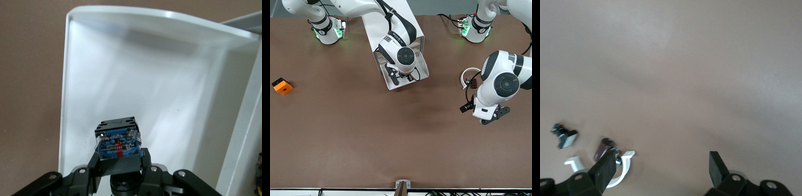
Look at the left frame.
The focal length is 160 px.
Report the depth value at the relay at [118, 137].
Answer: 13 cm
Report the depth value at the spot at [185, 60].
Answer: 20 cm
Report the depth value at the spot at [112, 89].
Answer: 21 cm
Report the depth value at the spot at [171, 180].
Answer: 11 cm
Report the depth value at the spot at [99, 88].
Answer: 20 cm
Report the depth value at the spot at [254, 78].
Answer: 14 cm
